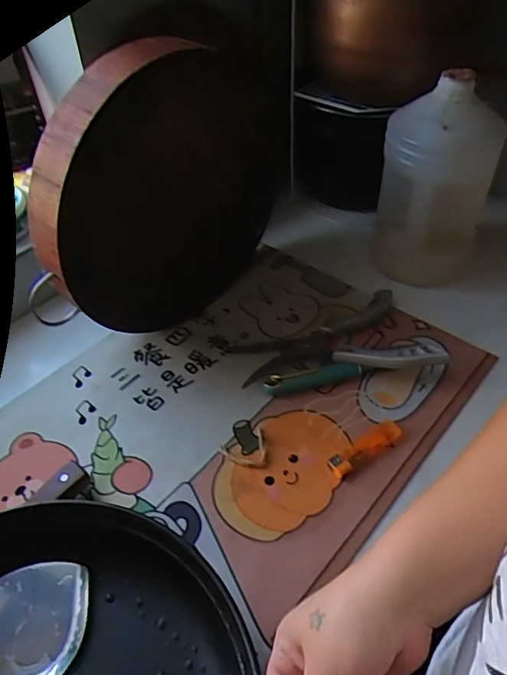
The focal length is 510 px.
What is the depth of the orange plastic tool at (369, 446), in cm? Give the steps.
Edges: (331, 470), (399, 426)
True span across the view ≈ 8.2 cm
Apparent span = √((399 − 331)² + (470 − 426)²) = 81 px
Depth = focal length × true span / apparent span = 510 × 8.2 / 81 = 51.6 cm
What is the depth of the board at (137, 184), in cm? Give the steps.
Edges: (152, 37), (152, 332)
True span across the view ≈ 33.3 cm
Apparent span = 332 − 37 = 295 px
Depth = focal length × true span / apparent span = 510 × 33.3 / 295 = 57.6 cm
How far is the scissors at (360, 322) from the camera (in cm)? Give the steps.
Edges: (243, 383), (448, 356)
True span across the view ≈ 24.3 cm
Apparent span = √((448 − 243)² + (383 − 356)²) = 207 px
Depth = focal length × true span / apparent span = 510 × 24.3 / 207 = 59.9 cm
